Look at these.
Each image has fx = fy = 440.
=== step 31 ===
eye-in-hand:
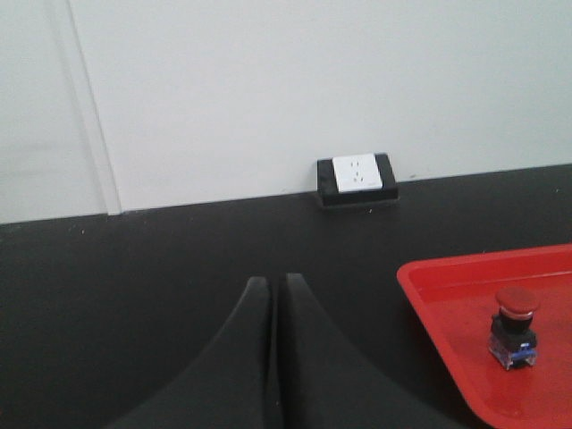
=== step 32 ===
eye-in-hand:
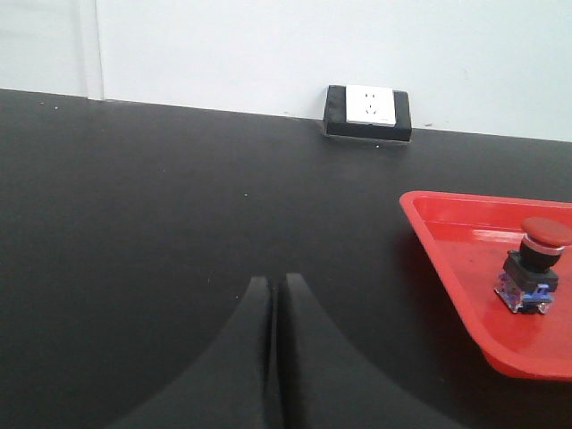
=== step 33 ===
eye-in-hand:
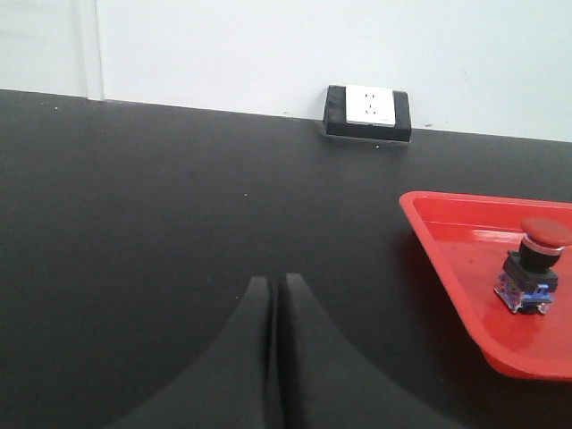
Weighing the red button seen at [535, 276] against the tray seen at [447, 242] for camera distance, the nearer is the red button.
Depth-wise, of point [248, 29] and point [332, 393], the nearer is point [332, 393].
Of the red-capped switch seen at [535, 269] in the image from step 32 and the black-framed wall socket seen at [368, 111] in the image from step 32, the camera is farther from the black-framed wall socket.
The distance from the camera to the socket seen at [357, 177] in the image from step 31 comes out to 34.1 in.
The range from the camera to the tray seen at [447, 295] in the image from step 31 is 22.1 in.
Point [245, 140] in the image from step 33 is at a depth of 28.0 in.
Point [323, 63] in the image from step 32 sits 32.0 in from the camera.
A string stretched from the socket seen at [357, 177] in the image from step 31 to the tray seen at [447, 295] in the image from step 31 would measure 13.8 in.
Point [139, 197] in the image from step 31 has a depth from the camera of 36.8 in.
